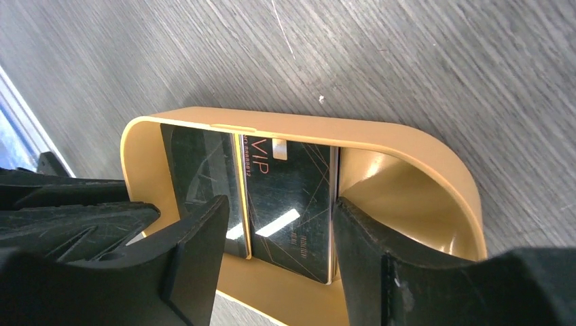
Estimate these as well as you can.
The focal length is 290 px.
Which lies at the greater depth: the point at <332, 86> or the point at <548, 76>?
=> point at <332, 86>
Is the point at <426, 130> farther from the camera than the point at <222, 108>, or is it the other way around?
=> point at <222, 108>
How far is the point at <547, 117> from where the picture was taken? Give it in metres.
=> 0.101
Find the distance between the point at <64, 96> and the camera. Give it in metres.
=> 0.285
